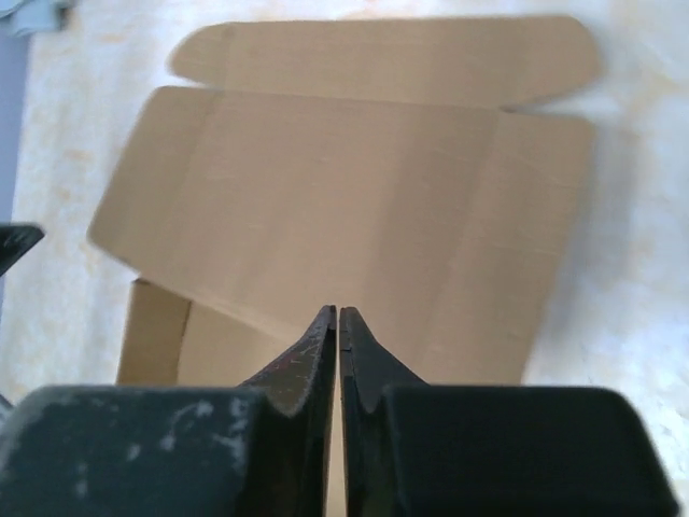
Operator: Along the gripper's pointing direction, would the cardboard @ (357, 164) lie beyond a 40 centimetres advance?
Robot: No.
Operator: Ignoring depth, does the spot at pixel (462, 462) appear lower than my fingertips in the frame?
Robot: Yes.
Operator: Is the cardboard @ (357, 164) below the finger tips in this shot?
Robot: No.
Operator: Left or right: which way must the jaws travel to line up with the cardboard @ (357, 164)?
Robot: Easy: right.
